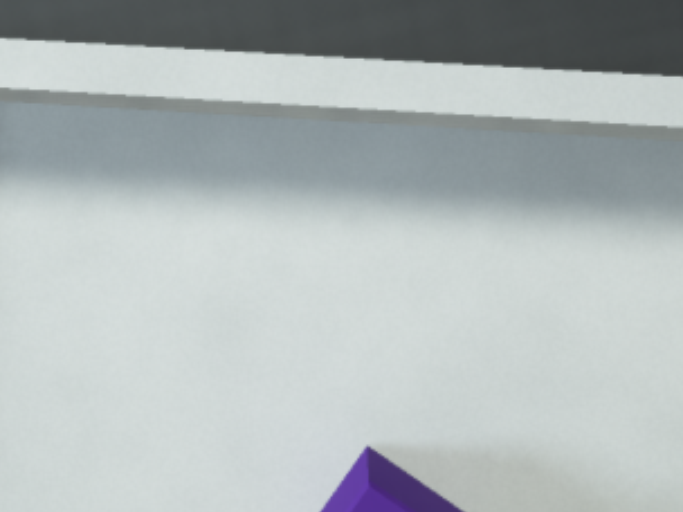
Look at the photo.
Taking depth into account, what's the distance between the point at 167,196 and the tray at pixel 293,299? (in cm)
3 cm
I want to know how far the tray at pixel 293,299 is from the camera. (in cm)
18 cm
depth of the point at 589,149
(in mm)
173 mm
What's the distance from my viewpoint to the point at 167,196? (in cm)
18 cm
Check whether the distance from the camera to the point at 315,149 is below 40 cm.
yes
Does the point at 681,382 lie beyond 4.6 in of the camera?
yes
